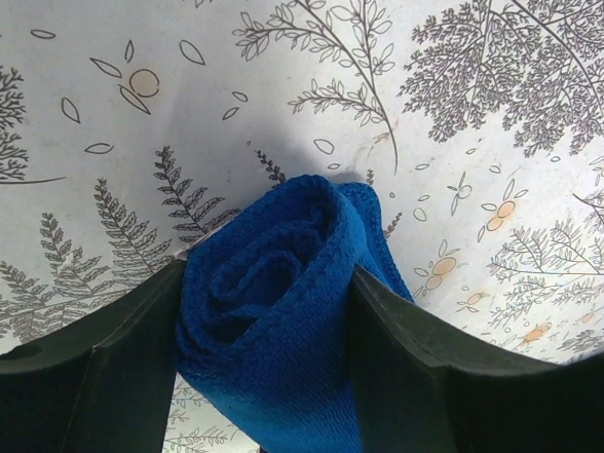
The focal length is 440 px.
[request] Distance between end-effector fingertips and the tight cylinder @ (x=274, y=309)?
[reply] 3.6 centimetres
